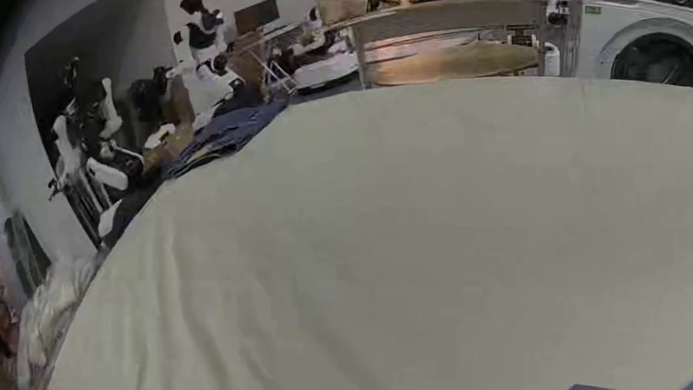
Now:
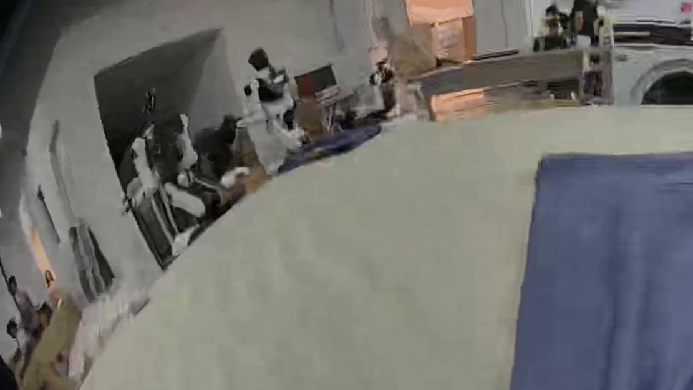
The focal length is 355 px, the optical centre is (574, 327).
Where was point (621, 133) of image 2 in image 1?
[582, 151]
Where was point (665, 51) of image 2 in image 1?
[648, 7]
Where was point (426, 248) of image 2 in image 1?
out of view
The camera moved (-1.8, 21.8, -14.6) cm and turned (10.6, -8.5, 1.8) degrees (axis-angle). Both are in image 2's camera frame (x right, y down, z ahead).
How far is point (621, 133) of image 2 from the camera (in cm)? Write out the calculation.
Same point in image 1: (582, 151)
Lens distortion: too large to triangulate
Depth: about 60.1 cm
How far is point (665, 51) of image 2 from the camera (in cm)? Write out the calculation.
Same point in image 1: (648, 7)
Lens distortion: too large to triangulate
Depth: about 107.5 cm
